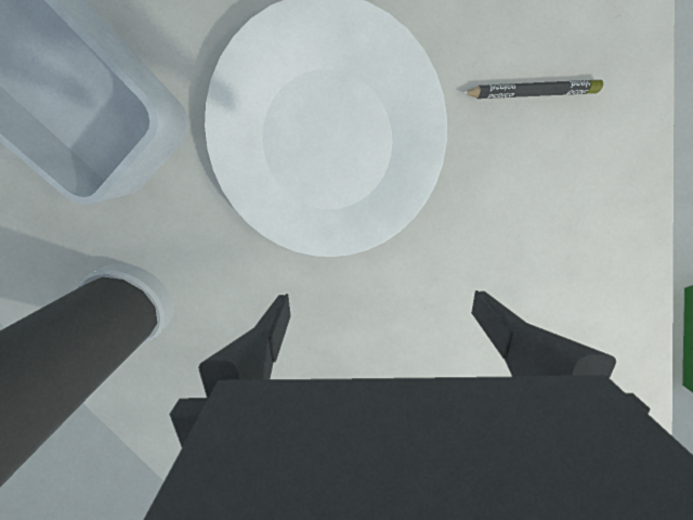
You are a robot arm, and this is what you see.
Q: From where this photo was taken, how far away is the pencil at (x=536, y=89) (cm)? Number only.
A: 23.1
Q: Let me know the depth of the tray at (x=81, y=101). [cm] Number only.
A: 24.1
Q: What's the range from the camera to the spot at (x=9, y=270) (cm)? Number only.
A: 30.4
